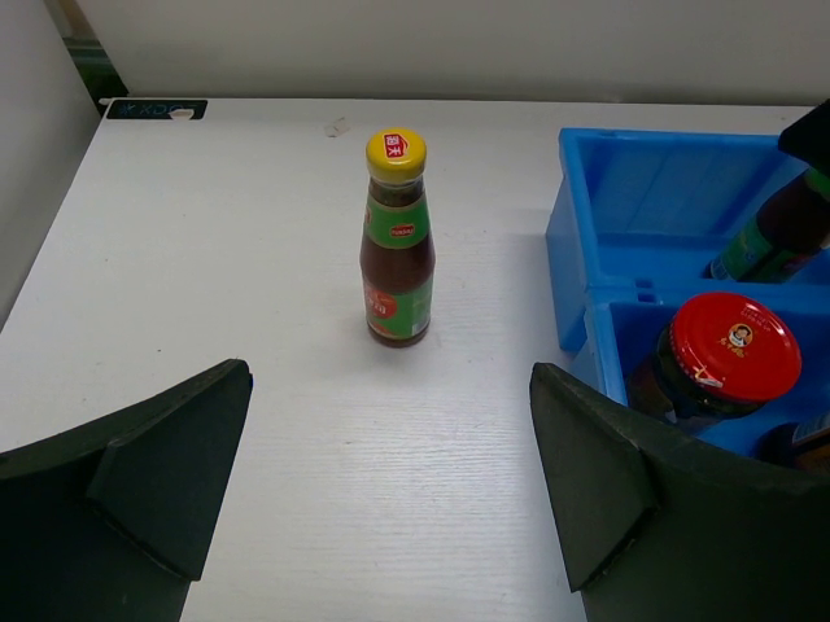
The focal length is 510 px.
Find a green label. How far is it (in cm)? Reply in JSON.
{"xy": [396, 316], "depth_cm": 37.8}
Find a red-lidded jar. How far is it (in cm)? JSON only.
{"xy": [728, 357], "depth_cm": 26.4}
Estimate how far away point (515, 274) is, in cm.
46.1
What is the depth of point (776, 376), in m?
0.259
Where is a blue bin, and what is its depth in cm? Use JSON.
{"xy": [650, 201], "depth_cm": 44.4}
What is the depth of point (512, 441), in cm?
38.3
